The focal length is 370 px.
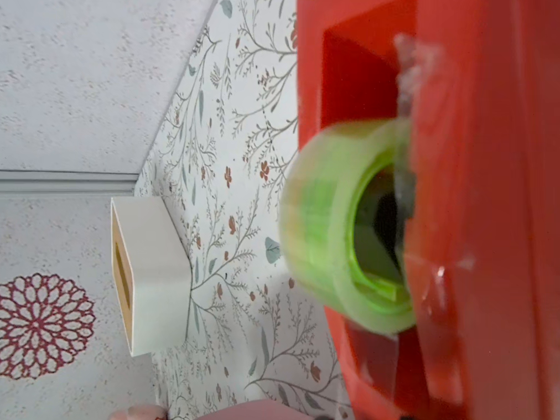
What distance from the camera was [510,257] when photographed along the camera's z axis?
6.4cm

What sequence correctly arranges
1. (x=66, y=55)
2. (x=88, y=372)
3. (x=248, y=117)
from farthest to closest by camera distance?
(x=88, y=372) > (x=66, y=55) > (x=248, y=117)

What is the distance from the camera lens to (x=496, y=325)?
6.5cm

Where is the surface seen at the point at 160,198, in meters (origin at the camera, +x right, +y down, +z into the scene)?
(-0.160, -0.013, 0.578)

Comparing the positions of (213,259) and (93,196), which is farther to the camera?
(93,196)

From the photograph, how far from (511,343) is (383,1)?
0.07 m

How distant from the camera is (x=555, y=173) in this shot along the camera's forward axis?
66 mm

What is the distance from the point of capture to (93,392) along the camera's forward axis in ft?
2.54

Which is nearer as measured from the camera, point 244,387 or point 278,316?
point 278,316

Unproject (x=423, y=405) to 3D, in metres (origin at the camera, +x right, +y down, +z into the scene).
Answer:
(0.035, 0.045, 0.084)

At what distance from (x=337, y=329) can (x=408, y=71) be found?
71 millimetres

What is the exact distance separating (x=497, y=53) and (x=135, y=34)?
0.48m

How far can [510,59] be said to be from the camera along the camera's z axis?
0.184 feet

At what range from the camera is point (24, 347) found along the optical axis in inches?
29.74

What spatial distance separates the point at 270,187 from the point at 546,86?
8.64 inches

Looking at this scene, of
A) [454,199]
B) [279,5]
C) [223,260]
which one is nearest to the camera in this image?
[454,199]

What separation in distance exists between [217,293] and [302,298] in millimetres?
172

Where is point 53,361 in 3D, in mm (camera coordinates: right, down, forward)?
(-392, 257, 765)

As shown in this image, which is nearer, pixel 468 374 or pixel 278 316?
pixel 468 374

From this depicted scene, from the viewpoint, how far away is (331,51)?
0.09 meters

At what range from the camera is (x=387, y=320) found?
0.07 metres

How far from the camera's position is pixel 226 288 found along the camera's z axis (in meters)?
0.37

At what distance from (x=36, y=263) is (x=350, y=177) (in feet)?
2.81
